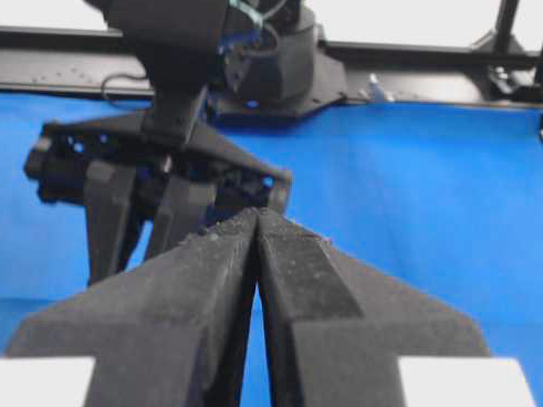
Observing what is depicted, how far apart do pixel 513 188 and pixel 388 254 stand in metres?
0.174

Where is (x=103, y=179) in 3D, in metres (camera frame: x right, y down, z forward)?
(-0.081, -0.011, 0.336)

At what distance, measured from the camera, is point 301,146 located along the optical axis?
0.708m

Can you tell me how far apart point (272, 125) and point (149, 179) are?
401 mm

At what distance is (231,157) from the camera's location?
36.3 centimetres

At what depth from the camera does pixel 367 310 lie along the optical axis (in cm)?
6.5

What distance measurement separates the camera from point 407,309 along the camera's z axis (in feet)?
0.216

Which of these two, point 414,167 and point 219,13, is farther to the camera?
point 414,167

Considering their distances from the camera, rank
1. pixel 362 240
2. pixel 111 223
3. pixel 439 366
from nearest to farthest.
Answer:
pixel 439 366
pixel 111 223
pixel 362 240

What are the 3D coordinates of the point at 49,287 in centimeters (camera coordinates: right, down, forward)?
(-16.5, 6.2, 51.6)

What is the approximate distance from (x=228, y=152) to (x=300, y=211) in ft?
0.851

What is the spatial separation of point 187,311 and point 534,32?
3.189 ft

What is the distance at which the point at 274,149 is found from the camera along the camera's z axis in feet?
2.299

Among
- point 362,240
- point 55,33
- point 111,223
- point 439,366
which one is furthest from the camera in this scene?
point 55,33

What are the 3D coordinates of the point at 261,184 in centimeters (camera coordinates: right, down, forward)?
(-0.5, -1.0, 36.0)

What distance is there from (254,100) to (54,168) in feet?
1.352

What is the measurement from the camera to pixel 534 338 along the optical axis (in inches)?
20.55

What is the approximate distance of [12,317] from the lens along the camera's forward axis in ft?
1.602

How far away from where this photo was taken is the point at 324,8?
100.0 centimetres

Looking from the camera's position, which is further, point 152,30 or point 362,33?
point 362,33

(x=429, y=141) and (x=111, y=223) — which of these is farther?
(x=429, y=141)

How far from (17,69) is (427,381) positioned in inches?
32.76

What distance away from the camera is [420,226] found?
2.025 feet
